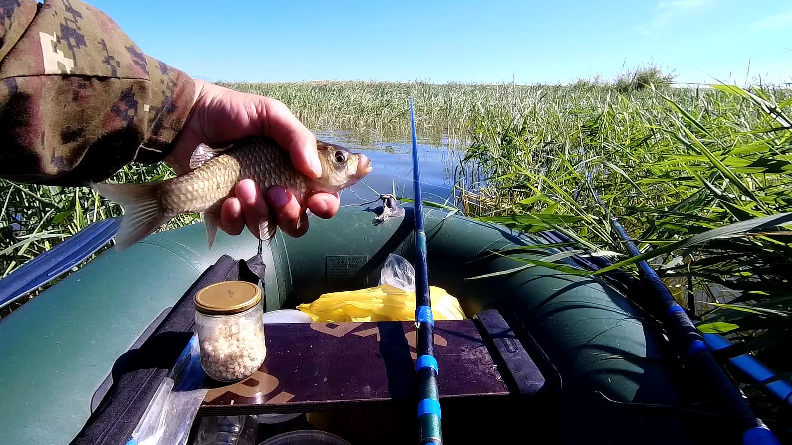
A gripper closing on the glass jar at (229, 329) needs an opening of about 6.8 cm.
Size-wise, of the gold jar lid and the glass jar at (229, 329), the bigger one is the glass jar.
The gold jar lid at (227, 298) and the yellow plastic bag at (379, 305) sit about 31.9 cm from each other.
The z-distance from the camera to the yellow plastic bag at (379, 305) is 83.8 cm.
